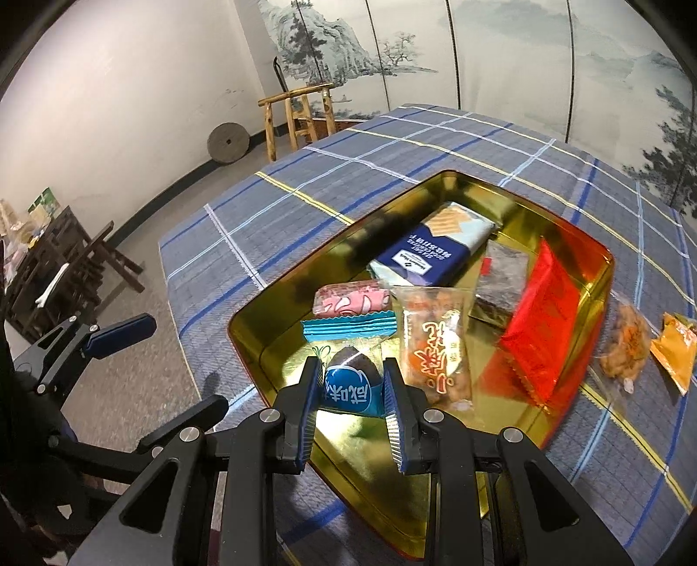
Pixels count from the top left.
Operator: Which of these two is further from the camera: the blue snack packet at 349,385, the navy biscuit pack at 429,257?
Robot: navy biscuit pack
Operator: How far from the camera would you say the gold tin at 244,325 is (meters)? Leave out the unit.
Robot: 0.167
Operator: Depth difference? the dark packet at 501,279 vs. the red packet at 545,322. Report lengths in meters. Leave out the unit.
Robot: 0.030
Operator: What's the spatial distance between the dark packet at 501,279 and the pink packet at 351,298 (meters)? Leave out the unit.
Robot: 0.104
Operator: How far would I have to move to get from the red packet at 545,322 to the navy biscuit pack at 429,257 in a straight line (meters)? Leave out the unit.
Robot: 0.100
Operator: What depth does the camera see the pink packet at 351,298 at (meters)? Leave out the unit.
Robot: 0.170
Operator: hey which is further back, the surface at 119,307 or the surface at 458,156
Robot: surface at 119,307
